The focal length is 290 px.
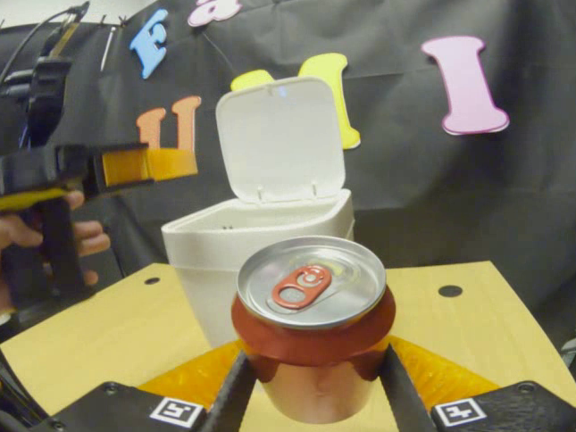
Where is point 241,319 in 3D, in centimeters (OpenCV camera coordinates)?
(-1.8, 4.4, 9.9)

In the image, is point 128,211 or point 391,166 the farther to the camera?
point 128,211

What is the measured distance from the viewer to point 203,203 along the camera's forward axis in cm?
89.8

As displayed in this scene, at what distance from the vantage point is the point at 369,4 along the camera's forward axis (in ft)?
1.887

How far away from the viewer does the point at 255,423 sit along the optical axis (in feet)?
0.944

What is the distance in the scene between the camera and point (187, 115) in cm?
88.0

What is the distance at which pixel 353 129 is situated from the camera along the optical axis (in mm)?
679

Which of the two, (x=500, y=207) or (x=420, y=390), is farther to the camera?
(x=500, y=207)

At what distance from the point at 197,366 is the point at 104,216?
1250mm

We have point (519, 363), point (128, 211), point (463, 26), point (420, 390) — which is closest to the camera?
point (420, 390)

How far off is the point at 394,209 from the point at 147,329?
685mm

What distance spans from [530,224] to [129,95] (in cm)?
150.6

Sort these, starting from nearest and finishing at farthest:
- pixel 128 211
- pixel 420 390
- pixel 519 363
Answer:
pixel 420 390, pixel 519 363, pixel 128 211

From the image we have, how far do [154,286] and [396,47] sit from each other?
1.047 metres

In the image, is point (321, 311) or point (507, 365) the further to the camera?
point (507, 365)

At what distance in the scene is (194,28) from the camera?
812 millimetres

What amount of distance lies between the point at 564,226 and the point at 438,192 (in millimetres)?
388

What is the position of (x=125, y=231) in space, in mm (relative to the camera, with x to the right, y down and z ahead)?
(-699, 75, 1067)

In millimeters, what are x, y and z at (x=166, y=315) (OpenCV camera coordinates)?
(-305, 273, 612)

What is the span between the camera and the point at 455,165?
1.891ft

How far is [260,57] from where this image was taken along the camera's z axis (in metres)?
0.734

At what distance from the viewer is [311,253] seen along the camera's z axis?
0.112m

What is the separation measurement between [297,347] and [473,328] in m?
0.473
